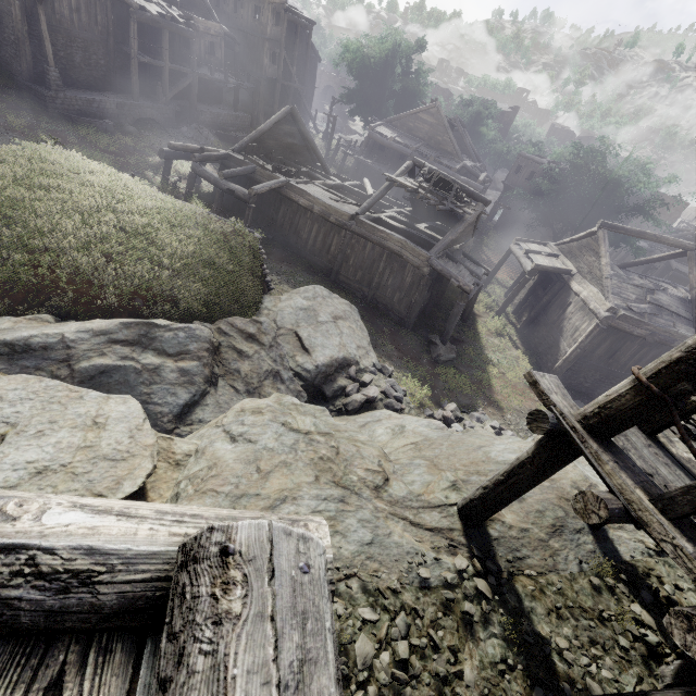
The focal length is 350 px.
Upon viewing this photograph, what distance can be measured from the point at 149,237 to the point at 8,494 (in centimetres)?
1102

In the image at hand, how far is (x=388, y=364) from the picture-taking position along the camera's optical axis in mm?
15266

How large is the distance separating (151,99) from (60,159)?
65.7 ft

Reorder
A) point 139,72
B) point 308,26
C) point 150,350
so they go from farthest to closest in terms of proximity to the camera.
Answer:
point 308,26
point 139,72
point 150,350

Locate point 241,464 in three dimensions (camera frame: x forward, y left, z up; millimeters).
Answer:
(5289, 1612, -1777)

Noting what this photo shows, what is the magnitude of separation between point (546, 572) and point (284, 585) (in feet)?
19.1

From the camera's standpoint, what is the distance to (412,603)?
172 inches

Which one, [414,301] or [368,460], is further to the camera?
[414,301]

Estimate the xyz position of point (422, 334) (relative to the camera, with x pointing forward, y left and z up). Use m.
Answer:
(18.34, -3.93, 0.72)

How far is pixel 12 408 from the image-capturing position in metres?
4.90

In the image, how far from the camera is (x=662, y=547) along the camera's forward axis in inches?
114

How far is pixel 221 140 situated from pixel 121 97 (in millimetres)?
7191

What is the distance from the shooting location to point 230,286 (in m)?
11.9

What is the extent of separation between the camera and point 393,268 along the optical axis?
1759 centimetres

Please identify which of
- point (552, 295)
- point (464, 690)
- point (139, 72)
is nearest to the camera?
point (464, 690)

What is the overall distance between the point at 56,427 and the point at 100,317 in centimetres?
464

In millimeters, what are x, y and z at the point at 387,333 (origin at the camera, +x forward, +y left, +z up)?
(17156, -1957, 724)

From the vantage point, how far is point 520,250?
23.4m

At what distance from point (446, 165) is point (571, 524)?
1317 inches

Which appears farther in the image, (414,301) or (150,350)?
(414,301)

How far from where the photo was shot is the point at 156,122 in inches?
1018

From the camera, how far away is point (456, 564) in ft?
16.1

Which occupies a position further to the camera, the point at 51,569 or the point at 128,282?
the point at 128,282
